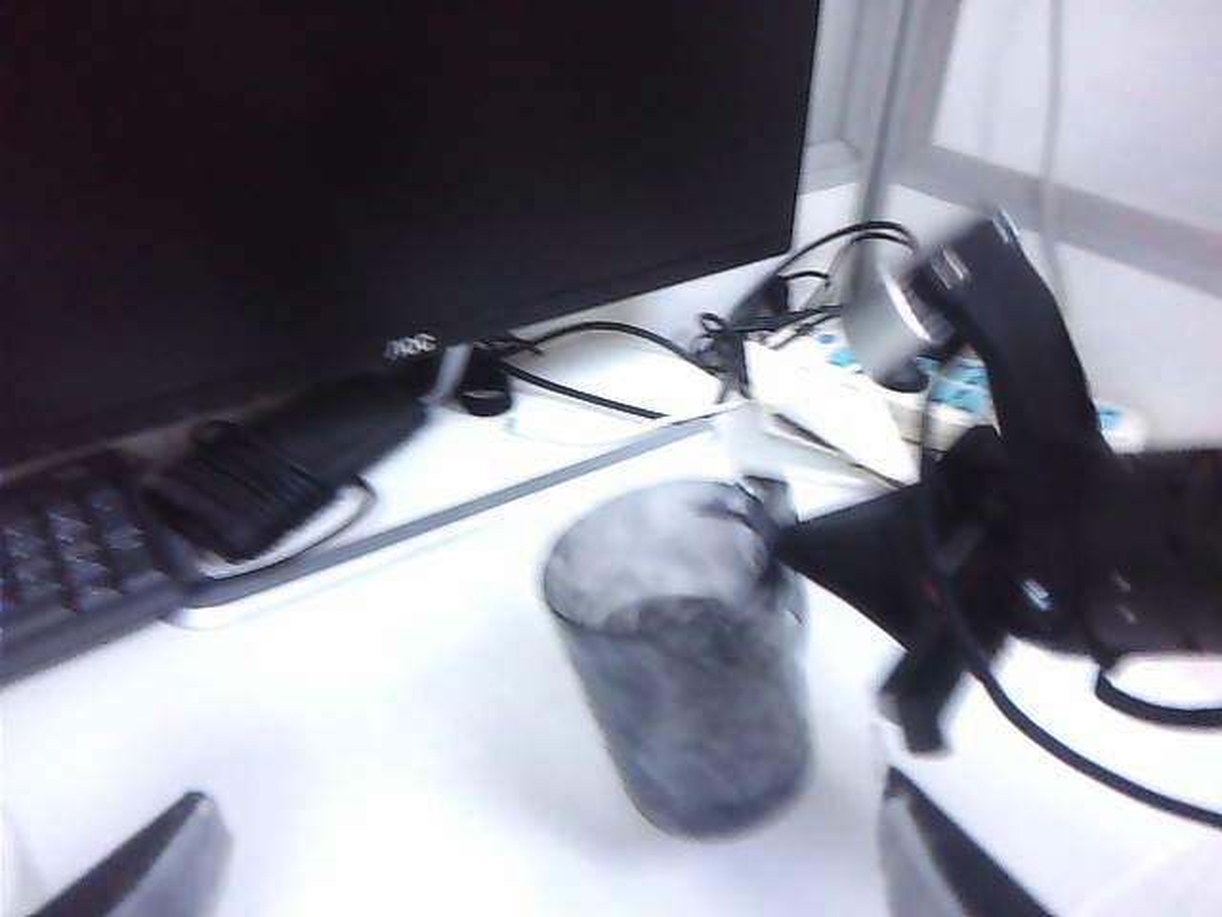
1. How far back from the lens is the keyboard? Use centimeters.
40.0 centimetres
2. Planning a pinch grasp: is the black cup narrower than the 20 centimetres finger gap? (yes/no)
yes
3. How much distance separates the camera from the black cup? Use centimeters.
25.1 centimetres
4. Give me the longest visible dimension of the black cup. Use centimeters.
12.8 centimetres
